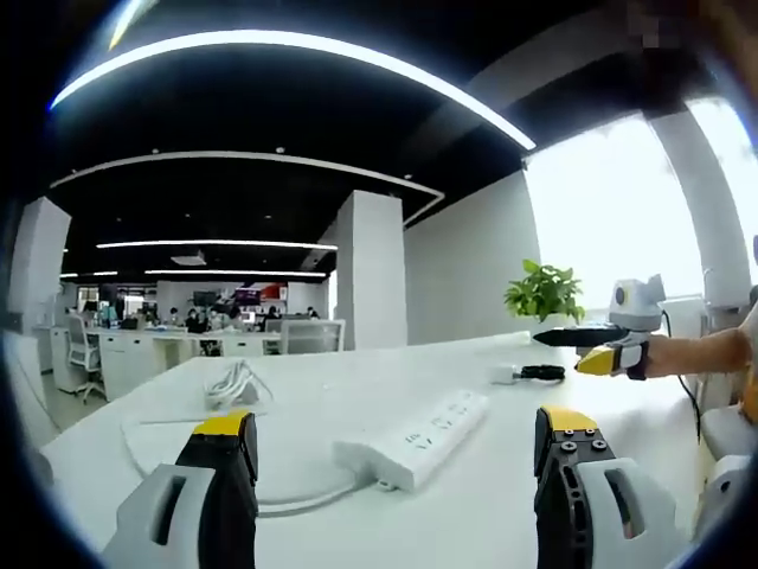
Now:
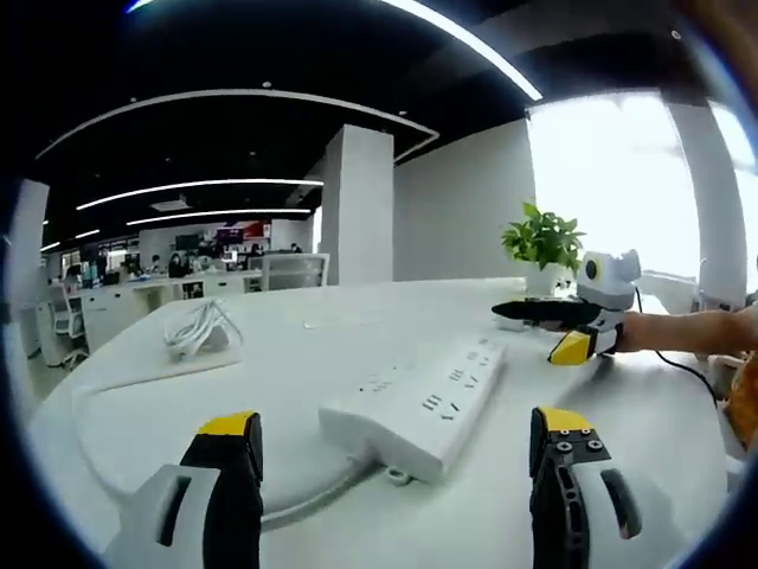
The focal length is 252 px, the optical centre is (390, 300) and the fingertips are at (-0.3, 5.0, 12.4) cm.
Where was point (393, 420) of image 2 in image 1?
[385, 448]
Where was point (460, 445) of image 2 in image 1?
[431, 467]
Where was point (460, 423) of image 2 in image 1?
[432, 452]
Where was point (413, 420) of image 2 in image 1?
[397, 447]
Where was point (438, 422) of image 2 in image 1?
[415, 450]
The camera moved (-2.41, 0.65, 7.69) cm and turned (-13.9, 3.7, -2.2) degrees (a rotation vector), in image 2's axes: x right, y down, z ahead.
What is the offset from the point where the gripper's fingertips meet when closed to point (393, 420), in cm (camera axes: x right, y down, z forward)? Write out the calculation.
In image 1: (385, 448)
Lens distortion: too large to triangulate
Depth by eye ~ 12.9 cm
Right of the camera ~ 0.1 cm
Down from the camera ~ 6.7 cm
Offset = (right, down, depth) - fingertips = (0.1, 6.7, 12.9) - (-0.3, 5.0, 12.4) = (0.4, 1.7, 0.5) cm
Between the fingers? maybe
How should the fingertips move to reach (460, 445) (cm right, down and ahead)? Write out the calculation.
In image 1: (431, 467)
Lens distortion: too large to triangulate
Depth by eye ~ 13.1 cm
Right of the camera ~ 4.2 cm
Down from the camera ~ 8.8 cm
Offset = (right, down, depth) - fingertips = (4.2, 8.8, 13.1) - (-0.3, 5.0, 12.4) = (4.5, 3.8, 0.7) cm
Between the fingers? no
